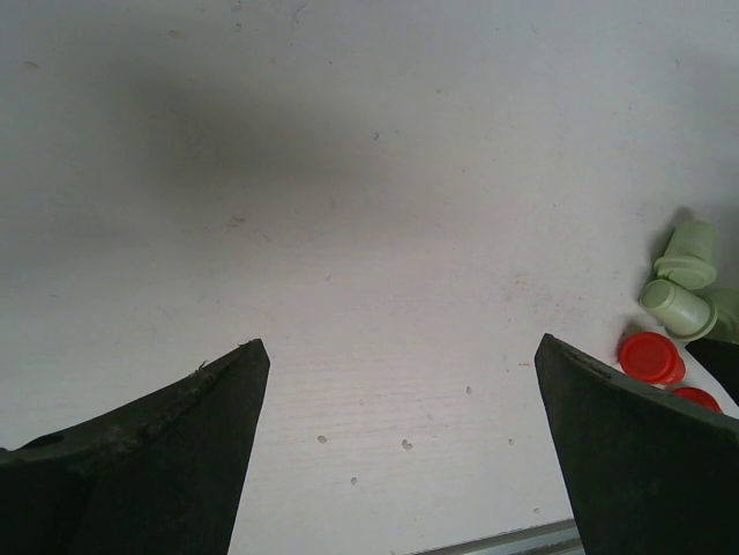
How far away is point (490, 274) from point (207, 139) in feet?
0.567

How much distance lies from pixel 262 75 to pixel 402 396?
183 mm

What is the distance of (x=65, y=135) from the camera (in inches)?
7.16

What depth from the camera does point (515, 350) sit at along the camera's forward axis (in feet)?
0.948

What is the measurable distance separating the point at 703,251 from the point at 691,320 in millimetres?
48

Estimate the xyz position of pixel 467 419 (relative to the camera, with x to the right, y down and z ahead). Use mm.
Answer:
(60, 87, 280)

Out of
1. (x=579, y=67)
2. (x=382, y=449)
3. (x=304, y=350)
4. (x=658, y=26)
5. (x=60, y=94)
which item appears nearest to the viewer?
(x=60, y=94)

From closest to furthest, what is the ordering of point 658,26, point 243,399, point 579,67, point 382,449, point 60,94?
point 243,399 → point 60,94 → point 382,449 → point 579,67 → point 658,26

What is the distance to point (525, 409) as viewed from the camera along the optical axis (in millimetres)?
299

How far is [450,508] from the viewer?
284 millimetres

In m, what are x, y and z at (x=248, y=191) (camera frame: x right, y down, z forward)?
(-0.057, -0.041, 0.213)

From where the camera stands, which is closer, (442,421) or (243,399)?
(243,399)

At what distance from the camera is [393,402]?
0.258 meters

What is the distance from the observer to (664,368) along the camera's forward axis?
0.301 meters

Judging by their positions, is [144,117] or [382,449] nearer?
[144,117]

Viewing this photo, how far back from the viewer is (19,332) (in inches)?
7.25

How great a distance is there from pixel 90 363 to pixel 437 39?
0.763 feet

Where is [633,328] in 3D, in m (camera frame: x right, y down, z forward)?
(0.193, 0.036, 0.330)

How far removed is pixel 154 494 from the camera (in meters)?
0.077

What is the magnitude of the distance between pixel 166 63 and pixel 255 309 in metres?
0.116

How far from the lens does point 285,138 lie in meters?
0.216

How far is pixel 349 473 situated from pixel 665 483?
7.87 inches

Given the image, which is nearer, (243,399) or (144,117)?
(243,399)
